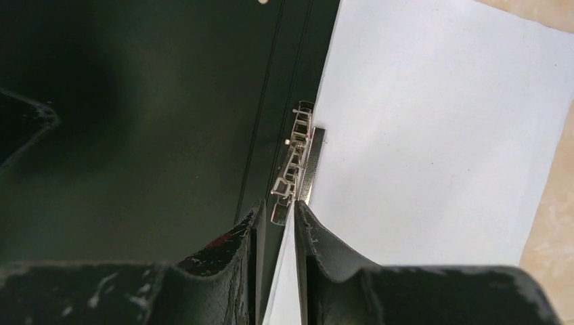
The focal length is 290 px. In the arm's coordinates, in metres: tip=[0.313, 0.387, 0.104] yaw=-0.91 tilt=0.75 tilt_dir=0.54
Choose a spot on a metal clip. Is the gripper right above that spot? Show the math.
Metal clip: at (290, 182)
Where the gripper would land: (269, 177)
Offset right in the image ≈ 0.016 m
Offset up in the image ≈ -0.004 m
Image right, in the arm's axes = (cos(yaw), sin(yaw)) = (cos(-0.91), sin(-0.91)) = (0.614, -0.790)
Image up, in the arm's axes = (-sin(yaw), cos(yaw)) = (0.790, 0.614)
Move = offset right * image right + offset up * image up = 0.016 * (0.614, -0.790) + (-0.004) * (0.790, 0.614) = (0.007, -0.015) m
Target = tip + move = (0.313, 0.387) + (0.007, -0.015) = (0.320, 0.372) m
Distance to move = sqrt(0.007^2 + (-0.015)^2) = 0.017 m
Lined up (within 0.02 m)? 0.017 < 0.02, so yes
